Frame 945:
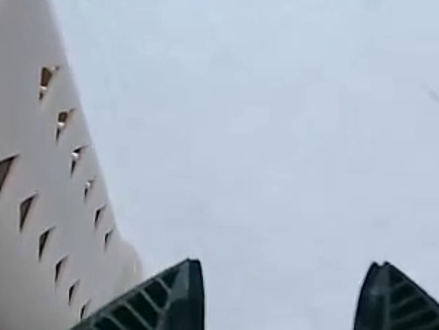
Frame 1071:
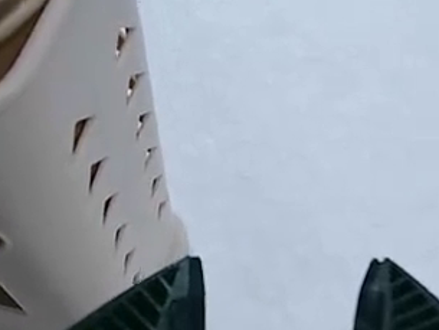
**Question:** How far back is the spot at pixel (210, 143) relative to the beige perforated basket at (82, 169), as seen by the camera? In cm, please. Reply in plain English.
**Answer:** About 14.3 centimetres.

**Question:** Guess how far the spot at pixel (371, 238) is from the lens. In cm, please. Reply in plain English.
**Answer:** 25.7 centimetres from the camera.

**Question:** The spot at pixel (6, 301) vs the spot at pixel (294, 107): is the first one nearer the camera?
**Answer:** Yes

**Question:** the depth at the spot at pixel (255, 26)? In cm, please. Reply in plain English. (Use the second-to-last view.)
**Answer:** Around 33.2 centimetres.

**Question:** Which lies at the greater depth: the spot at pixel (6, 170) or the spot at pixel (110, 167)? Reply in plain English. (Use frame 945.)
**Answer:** The spot at pixel (110, 167), by depth.

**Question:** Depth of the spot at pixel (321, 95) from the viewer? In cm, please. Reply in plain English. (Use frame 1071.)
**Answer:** Depth: 29.6 centimetres.

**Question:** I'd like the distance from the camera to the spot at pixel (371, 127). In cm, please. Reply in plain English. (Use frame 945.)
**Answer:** Roughly 29.4 centimetres.

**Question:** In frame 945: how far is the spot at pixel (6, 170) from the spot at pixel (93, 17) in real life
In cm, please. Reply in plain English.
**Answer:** Straight line: 21.9 centimetres.

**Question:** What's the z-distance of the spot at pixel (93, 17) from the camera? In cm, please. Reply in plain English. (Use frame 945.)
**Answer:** It's about 34.3 centimetres away.

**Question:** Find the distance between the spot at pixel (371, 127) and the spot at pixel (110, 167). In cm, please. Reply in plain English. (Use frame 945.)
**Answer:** Just about 11.9 centimetres.

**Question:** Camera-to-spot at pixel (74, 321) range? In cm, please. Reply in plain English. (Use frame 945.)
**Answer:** Its depth is about 19.5 centimetres.

